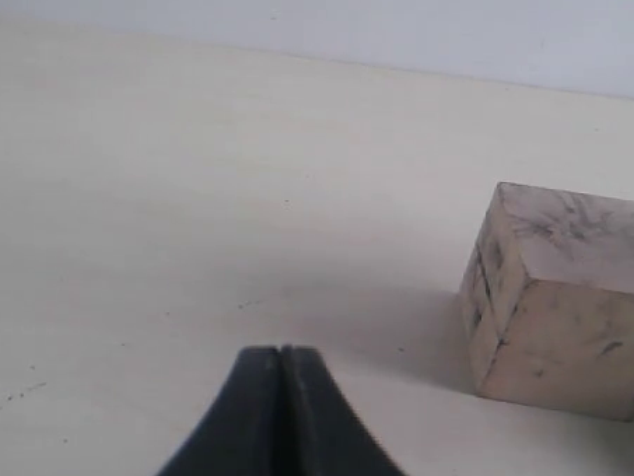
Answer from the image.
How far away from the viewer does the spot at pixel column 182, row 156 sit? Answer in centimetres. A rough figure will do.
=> 49
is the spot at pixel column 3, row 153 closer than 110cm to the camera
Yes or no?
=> yes
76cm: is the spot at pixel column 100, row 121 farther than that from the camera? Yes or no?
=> no
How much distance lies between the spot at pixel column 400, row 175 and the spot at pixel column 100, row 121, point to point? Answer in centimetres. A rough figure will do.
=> 23
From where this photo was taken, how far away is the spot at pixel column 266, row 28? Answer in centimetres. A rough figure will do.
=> 65
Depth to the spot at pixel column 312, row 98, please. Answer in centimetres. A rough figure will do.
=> 59
